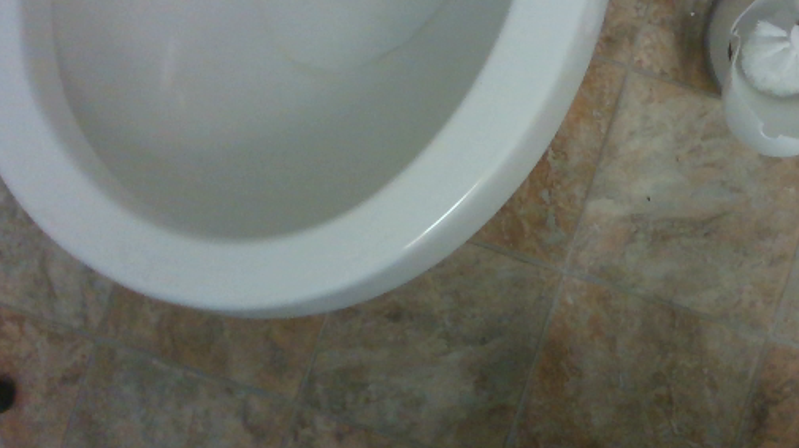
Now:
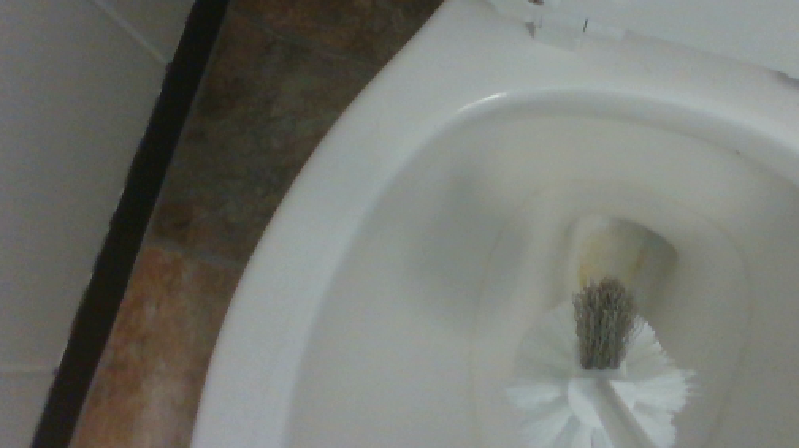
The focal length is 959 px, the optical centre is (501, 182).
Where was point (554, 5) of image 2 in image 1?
out of view
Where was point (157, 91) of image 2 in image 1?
out of view
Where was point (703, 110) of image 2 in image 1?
out of view
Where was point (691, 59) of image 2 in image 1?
out of view
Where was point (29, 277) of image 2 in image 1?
out of view
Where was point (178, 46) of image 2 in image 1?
out of view
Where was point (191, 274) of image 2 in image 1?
out of view
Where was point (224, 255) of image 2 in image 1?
out of view
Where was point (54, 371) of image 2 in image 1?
out of view
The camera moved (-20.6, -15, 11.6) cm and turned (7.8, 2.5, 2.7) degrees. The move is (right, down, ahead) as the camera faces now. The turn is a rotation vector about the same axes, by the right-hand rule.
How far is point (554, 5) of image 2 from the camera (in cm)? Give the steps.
Same point in image 1: out of view, so can't triangulate
Depth ≈ 39.1 cm
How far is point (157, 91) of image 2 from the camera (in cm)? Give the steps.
Same point in image 1: out of view, so can't triangulate
Depth ≈ 69.2 cm
